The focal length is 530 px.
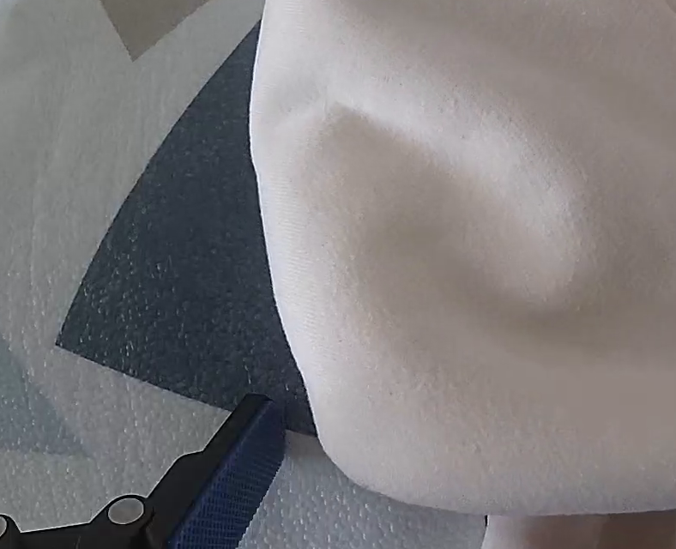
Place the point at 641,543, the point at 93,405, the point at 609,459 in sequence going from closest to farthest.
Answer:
the point at 609,459, the point at 641,543, the point at 93,405

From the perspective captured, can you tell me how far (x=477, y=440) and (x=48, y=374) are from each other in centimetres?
10.4

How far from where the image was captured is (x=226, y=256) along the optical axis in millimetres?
124

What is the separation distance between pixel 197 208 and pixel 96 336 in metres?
0.040

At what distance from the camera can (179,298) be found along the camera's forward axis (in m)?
0.122

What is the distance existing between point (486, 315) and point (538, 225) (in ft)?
0.058

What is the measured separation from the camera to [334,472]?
0.364 feet

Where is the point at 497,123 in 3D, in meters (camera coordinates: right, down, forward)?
(0.027, -0.026, 0.086)

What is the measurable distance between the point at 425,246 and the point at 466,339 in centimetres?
1.7

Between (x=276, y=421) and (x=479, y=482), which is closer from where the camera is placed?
(x=479, y=482)

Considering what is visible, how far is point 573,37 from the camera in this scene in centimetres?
9.2

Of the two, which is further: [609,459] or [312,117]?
[312,117]

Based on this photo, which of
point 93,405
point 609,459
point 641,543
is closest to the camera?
point 609,459

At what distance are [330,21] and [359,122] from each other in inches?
0.92

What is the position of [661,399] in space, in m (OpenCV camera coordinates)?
(0.052, 0.021, 0.072)

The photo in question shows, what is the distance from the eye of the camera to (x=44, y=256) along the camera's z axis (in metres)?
0.124

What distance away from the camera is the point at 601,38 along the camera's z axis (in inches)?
3.62

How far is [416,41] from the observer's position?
0.093 m

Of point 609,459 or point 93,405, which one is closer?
point 609,459

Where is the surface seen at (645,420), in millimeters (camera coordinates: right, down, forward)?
(47, 24, 70)

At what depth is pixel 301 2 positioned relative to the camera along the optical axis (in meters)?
0.102

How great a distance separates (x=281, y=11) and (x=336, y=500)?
107mm

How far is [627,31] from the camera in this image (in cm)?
9.2
